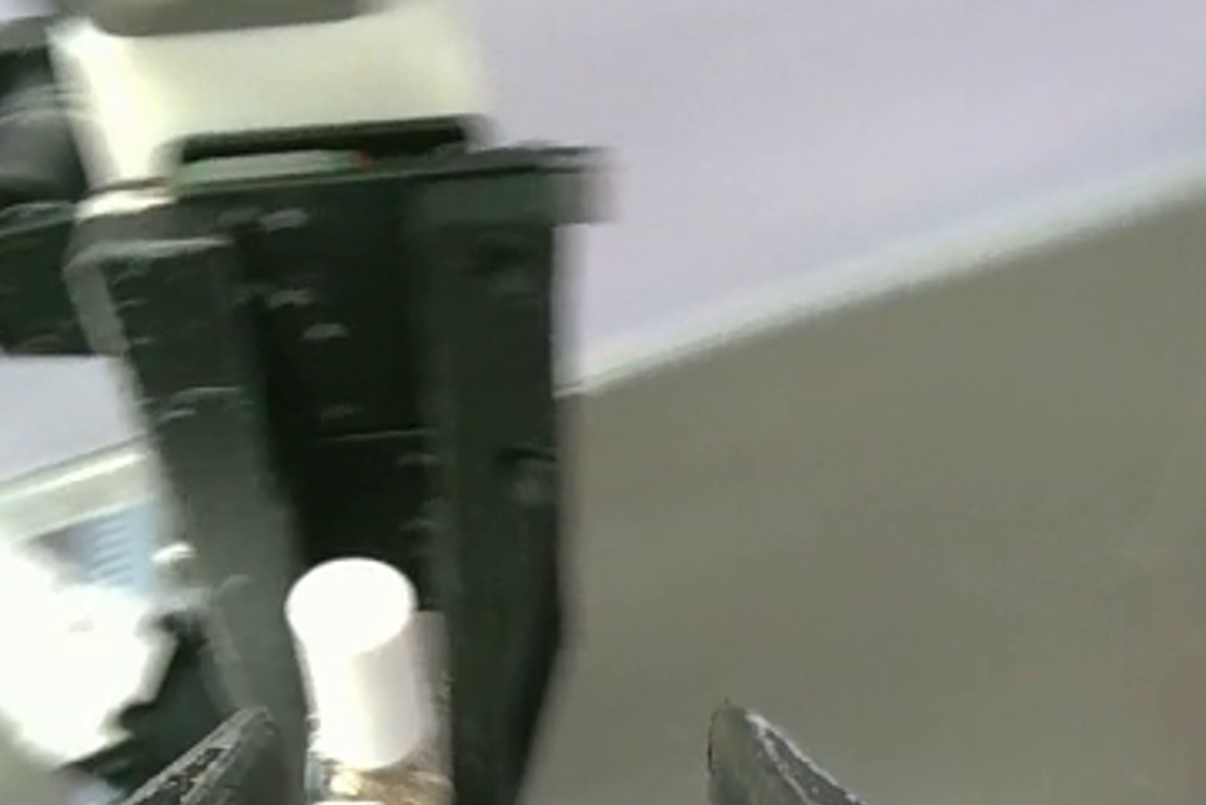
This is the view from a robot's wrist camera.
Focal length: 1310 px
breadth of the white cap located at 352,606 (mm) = 16
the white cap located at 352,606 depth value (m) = 0.179
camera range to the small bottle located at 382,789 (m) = 0.199
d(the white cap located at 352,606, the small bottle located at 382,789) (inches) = 1.4
